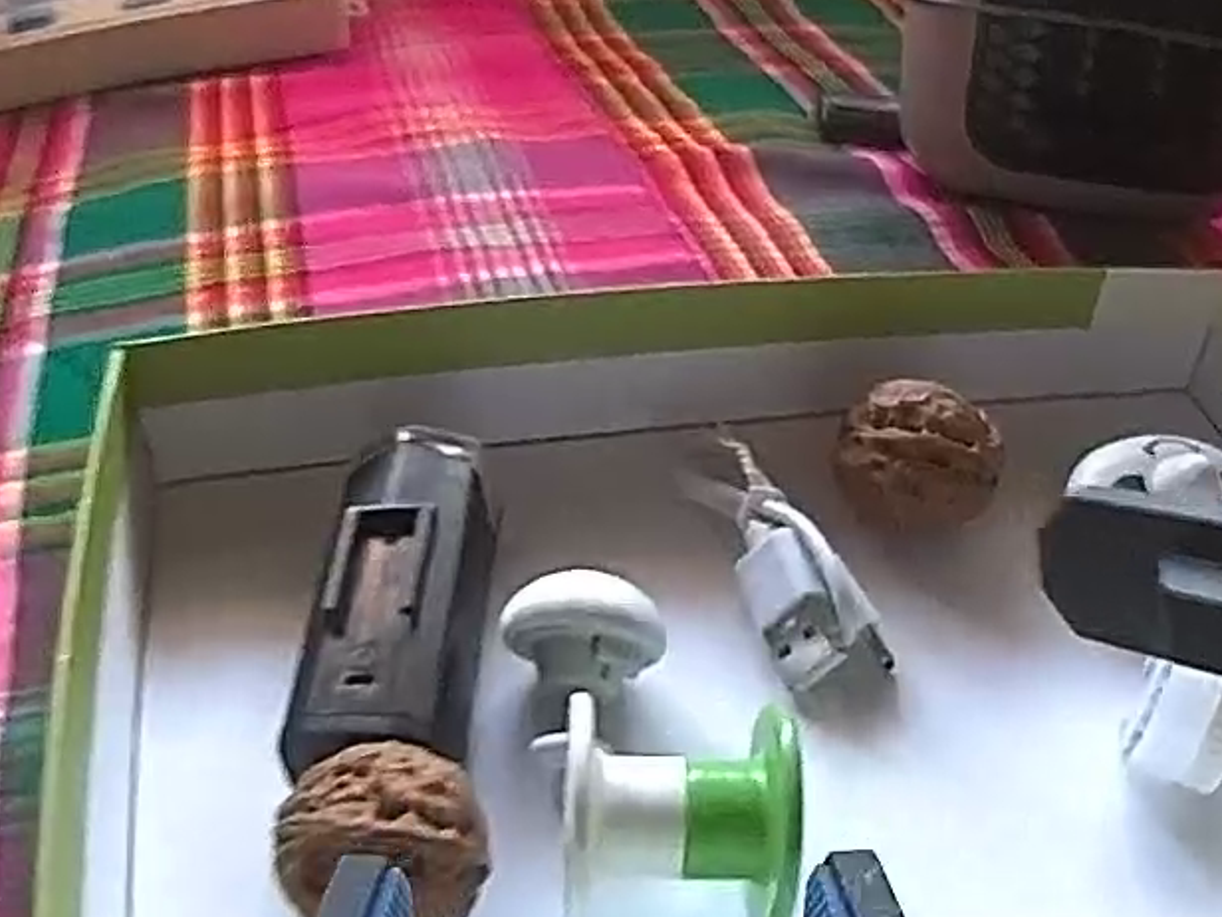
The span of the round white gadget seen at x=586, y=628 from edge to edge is 2.1 centimeters.
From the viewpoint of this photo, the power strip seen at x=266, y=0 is 37.3 centimeters away.
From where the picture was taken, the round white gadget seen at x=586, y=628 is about 18.6 centimeters away.
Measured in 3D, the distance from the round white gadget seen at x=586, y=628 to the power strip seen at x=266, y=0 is 29.8 centimeters.
